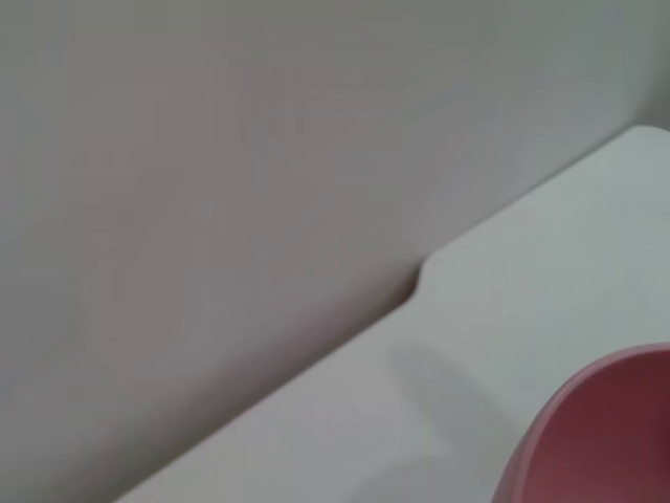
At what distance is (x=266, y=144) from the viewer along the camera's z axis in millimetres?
307

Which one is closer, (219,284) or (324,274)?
(219,284)

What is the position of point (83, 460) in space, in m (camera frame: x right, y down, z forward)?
(-0.126, 0.106, 0.332)

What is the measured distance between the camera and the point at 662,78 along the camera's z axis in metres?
0.687

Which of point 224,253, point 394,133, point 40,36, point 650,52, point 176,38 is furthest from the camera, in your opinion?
point 650,52

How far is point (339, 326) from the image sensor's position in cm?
45.6

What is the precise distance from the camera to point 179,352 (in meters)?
0.342

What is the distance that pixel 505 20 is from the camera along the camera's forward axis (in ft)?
1.322

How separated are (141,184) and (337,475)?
0.188m

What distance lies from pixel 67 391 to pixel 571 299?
0.346 metres

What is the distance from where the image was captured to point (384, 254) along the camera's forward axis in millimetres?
450

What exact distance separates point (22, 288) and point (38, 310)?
15 millimetres

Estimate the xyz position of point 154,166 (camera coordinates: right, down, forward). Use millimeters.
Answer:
(-72, -37, 266)

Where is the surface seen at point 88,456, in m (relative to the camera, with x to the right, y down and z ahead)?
(-0.124, 0.105, 0.333)

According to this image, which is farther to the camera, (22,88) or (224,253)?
(224,253)

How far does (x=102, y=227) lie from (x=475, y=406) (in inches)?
9.61

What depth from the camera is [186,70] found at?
0.253 metres

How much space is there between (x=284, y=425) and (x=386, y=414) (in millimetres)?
61

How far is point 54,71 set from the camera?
0.710ft

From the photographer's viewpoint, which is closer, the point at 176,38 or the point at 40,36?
the point at 40,36

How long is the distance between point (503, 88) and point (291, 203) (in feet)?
0.645

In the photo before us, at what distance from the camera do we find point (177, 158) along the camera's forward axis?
0.895ft

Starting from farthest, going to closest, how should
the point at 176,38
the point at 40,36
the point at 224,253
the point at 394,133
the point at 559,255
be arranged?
the point at 559,255 > the point at 394,133 > the point at 224,253 > the point at 176,38 > the point at 40,36
